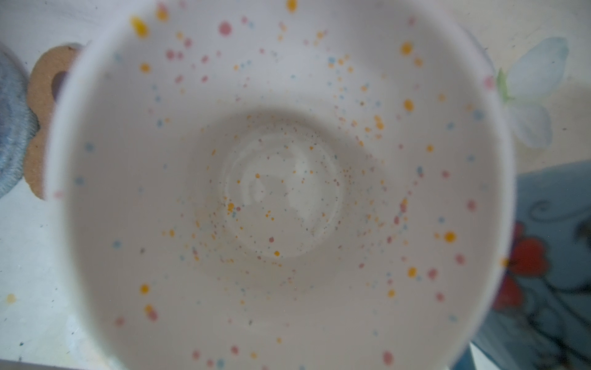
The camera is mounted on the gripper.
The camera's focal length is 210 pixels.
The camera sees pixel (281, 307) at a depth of 84 mm.
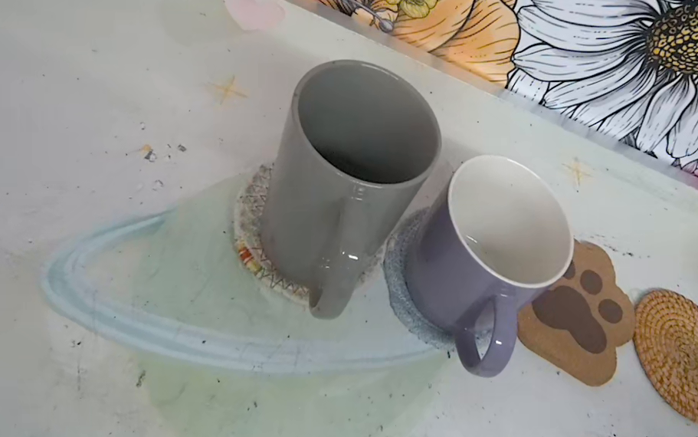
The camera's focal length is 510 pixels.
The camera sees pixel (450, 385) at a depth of 342 mm.
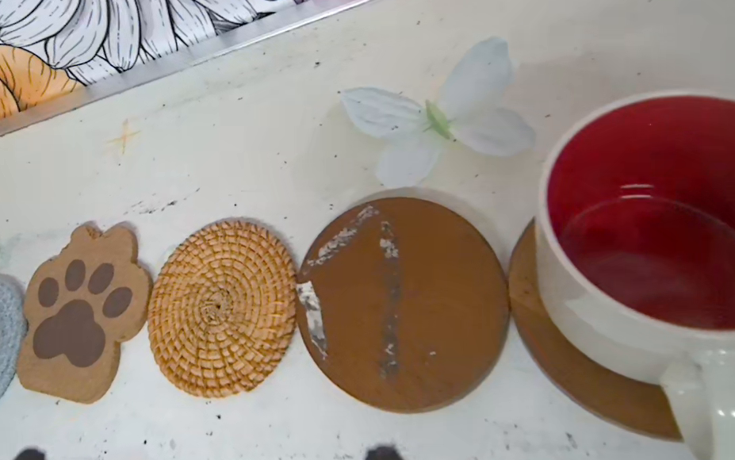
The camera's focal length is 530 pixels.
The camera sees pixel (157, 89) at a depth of 433 mm.
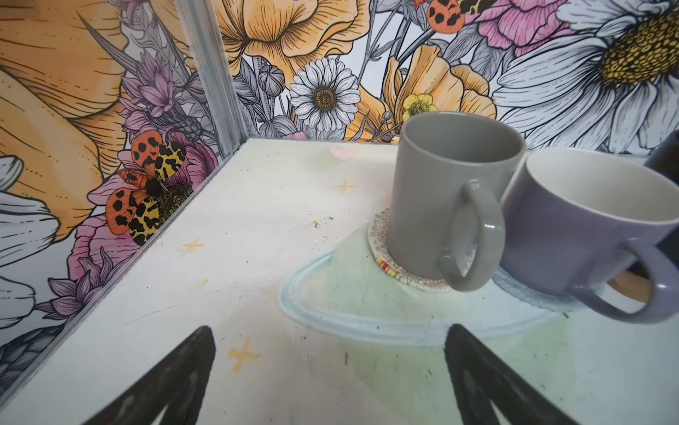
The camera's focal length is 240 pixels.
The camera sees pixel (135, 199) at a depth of 315 mm.
